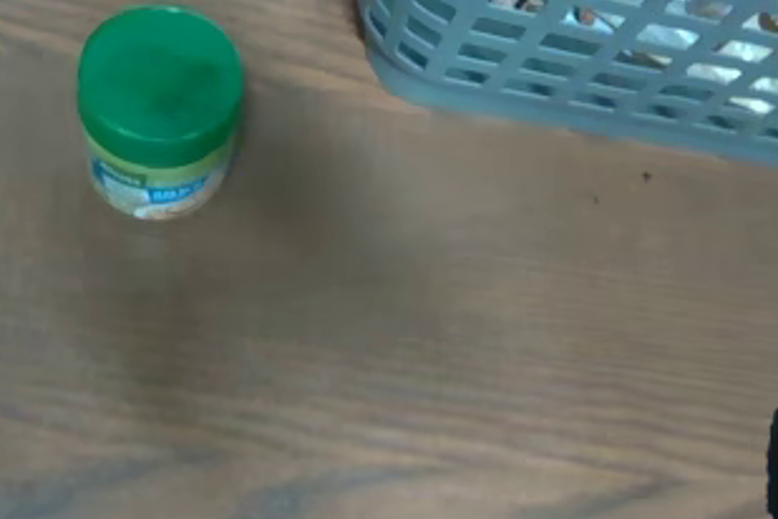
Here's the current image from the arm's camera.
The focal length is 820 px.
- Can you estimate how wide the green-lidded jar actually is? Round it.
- 0.06m
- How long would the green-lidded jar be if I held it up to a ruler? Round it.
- 0.10m
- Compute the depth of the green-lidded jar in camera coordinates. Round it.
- 0.33m
